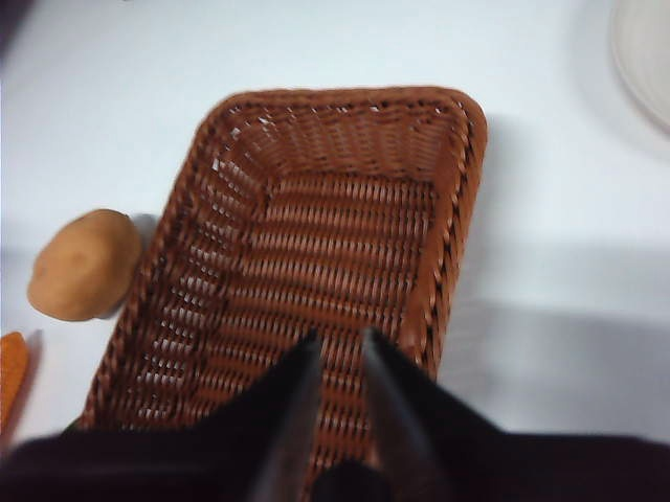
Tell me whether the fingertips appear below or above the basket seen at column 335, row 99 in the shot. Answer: The fingertips appear below the basket seen at column 335, row 99 in the shot.
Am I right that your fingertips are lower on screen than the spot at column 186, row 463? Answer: No.
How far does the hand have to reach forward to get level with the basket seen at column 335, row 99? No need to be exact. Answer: Moving straight along its axis, the tool tip reaches the level of the basket seen at column 335, row 99 after 20 centimeters.
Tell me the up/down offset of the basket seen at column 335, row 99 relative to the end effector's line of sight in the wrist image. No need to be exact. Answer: The up/down offset of the basket seen at column 335, row 99 from the tool axis, in the gripper's frame, is 5 centimeters up.
